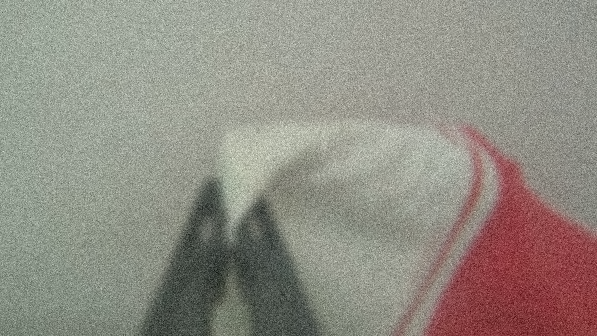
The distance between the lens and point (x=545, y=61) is 30.9 cm.
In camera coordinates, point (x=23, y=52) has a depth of 23.7 cm.
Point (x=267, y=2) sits 25.3 cm from the camera.
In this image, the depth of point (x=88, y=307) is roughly 34.8 cm.
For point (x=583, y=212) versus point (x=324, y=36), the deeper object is point (x=583, y=212).
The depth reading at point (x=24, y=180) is 27.9 cm.
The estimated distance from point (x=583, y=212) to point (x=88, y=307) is 47.4 cm.
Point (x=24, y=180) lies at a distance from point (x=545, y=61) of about 40.9 cm.
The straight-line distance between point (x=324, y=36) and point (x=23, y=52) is 20.5 cm.
